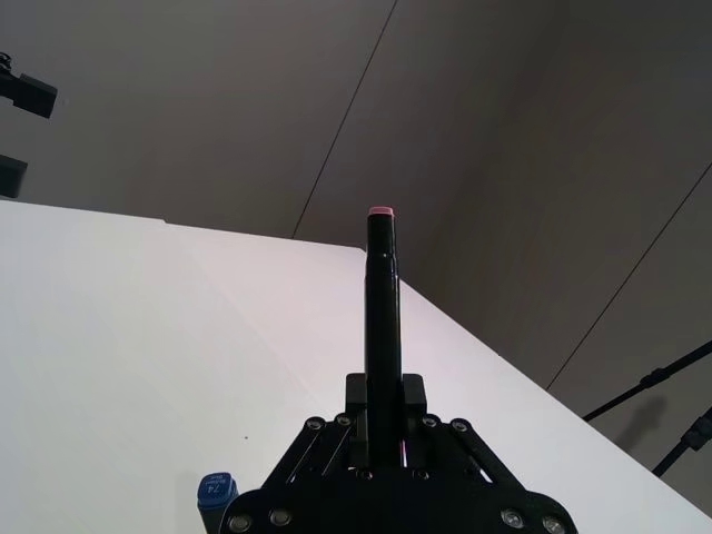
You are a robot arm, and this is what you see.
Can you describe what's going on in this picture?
A black gripper is holding a slim dark object with a pinkish tip above a plain white surface. Another item with a blue top is on the surface near the gripper. The background is a dull grey with thin dark lines, and some black equipment shows at the left and right edges.
Point 230,120 and point 104,454: which is further from the camera? Use a full sentence.
Between point 230,120 and point 104,454, the more distant from the lens is point 230,120.
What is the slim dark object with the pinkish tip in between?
It is held between the jaws of the black gripper.
Which sits in front relative to the camera, the blue-capped marker located at 219,498 or point 162,273? Use a full sentence.
From the camera's viewpoint, the closer of the blue-capped marker located at 219,498 and point 162,273 is the blue-capped marker located at 219,498.
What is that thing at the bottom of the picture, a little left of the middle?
A marker with a blue cap
